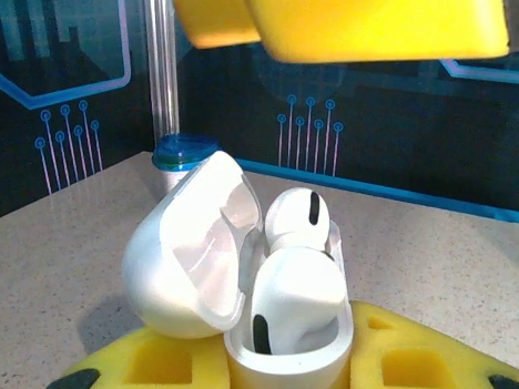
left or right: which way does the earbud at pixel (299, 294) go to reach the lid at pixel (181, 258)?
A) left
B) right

A

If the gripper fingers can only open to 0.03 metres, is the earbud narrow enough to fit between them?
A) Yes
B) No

A

